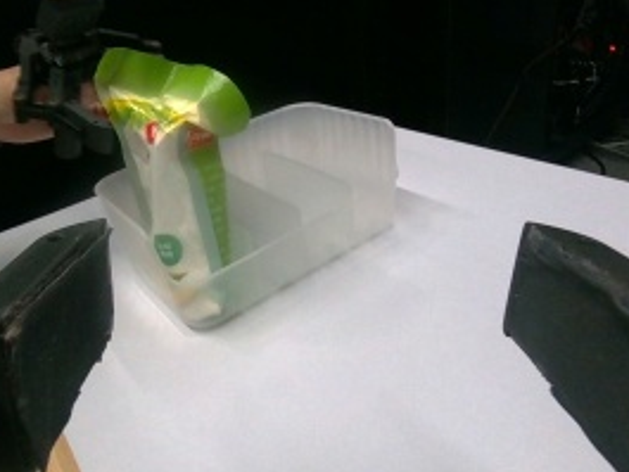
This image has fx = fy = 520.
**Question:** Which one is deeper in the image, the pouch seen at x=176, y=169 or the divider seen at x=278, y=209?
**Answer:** divider

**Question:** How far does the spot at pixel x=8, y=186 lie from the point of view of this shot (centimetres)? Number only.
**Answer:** 120.0

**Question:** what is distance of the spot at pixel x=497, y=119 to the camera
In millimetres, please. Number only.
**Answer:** 1664

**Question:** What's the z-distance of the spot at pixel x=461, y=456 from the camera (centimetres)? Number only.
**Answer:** 28.0

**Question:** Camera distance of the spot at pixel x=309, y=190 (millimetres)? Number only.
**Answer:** 463

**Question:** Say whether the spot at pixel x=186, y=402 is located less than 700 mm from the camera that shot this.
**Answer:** Yes.

